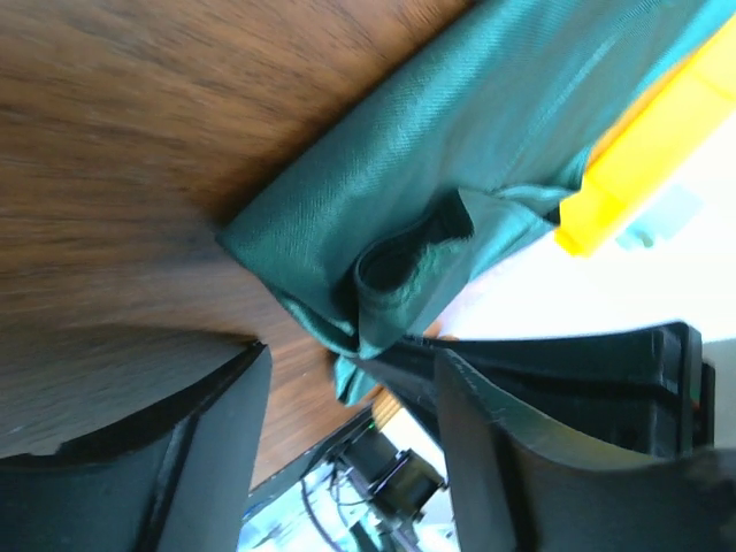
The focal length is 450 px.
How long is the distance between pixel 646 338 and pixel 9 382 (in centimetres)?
17.3

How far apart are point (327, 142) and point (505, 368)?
121mm

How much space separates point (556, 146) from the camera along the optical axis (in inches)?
9.58

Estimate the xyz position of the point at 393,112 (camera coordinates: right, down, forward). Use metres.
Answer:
(0.004, -0.033, 0.088)

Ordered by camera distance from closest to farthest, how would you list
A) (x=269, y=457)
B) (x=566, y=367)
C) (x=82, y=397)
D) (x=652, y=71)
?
1. (x=82, y=397)
2. (x=566, y=367)
3. (x=652, y=71)
4. (x=269, y=457)

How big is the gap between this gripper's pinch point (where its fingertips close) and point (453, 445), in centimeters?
5.0

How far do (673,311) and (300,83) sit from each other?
77.3cm

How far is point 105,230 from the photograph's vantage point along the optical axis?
0.068 meters

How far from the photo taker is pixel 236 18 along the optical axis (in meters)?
0.058

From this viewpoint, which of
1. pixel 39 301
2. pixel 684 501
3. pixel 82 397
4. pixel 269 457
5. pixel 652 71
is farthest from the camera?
pixel 269 457

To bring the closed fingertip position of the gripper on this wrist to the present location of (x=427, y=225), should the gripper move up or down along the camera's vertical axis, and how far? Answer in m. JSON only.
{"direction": "up", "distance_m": 0.042}

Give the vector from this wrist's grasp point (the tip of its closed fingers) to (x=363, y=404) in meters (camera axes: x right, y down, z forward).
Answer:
(-0.006, 0.123, 0.382)

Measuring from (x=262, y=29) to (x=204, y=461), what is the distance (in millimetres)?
77

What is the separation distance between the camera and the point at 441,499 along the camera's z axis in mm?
534

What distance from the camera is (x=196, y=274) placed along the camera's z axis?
94mm

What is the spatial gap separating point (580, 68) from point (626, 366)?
0.112 m

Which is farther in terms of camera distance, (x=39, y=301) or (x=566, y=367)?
(x=566, y=367)

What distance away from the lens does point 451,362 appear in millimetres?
124

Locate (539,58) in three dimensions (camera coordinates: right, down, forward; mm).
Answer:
(49, -67, 134)

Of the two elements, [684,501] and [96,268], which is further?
[96,268]

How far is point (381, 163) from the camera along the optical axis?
0.303 feet

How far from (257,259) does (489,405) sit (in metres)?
0.056

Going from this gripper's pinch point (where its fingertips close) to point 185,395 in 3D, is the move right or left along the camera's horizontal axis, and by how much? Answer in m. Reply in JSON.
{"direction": "left", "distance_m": 0.033}

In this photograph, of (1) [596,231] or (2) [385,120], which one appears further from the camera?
(1) [596,231]

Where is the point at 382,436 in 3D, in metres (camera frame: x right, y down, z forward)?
(0.009, 0.212, 0.605)

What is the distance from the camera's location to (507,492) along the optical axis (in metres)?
0.068

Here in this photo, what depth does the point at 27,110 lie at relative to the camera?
48 millimetres
